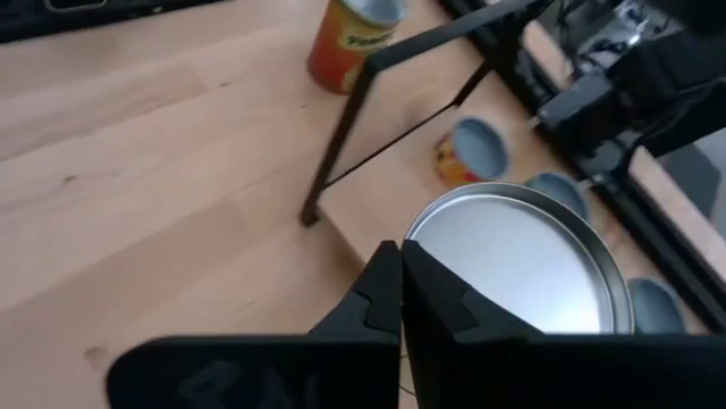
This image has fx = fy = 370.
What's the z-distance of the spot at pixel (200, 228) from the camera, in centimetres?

I'd say 28.1 centimetres.

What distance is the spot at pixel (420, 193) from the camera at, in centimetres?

32.1 centimetres.

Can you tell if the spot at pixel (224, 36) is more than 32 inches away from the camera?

no

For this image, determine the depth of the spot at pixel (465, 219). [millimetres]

Looks like 119 millimetres.

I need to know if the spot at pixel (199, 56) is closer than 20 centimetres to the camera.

no

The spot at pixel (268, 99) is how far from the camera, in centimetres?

Its depth is about 35.0 centimetres.

